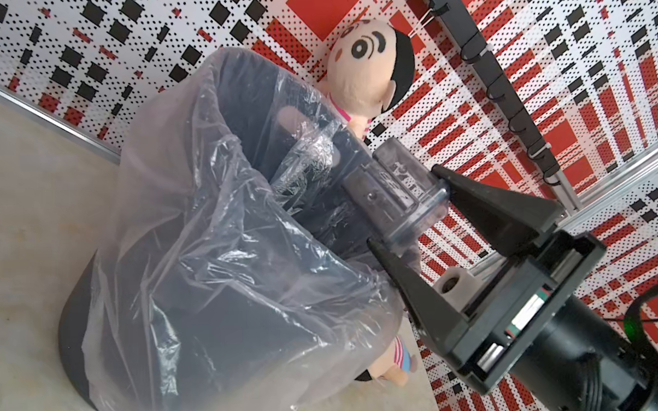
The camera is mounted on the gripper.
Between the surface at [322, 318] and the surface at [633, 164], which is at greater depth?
surface at [633, 164]
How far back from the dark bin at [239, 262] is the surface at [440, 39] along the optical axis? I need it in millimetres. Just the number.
360
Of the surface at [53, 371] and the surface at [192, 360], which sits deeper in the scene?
surface at [53, 371]
